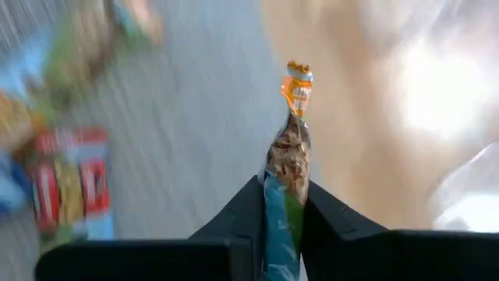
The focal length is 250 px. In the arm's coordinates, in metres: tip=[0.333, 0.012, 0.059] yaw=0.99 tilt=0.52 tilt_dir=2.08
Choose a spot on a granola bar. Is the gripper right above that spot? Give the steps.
Granola bar: pixel (290, 152)
Where the gripper would land: (242, 178)
Offset right in the image ≈ -0.008 m, ignoring height (the point only appears right of the landing spot because of the viewpoint)
Offset up in the image ≈ 0.012 m
Image right, in the arm's axes = (cos(yaw), sin(yaw)) = (cos(0.99), sin(0.99)) = (0.549, 0.836)
Image up, in the arm's axes = (-sin(yaw), cos(yaw)) = (-0.836, 0.549)
Move = offset right × image right + offset up × image up = -0.008 × (0.549, 0.836) + 0.012 × (-0.836, 0.549) = (-0.014, 0.000) m
New position = tip + move = (0.333, 0.012) + (-0.014, 0.000) = (0.319, 0.012) m
Distance to move = √((-0.014)² + 0.000²) = 0.014 m
Lined up (within 0.02 m)? 0.014 < 0.02, so yes
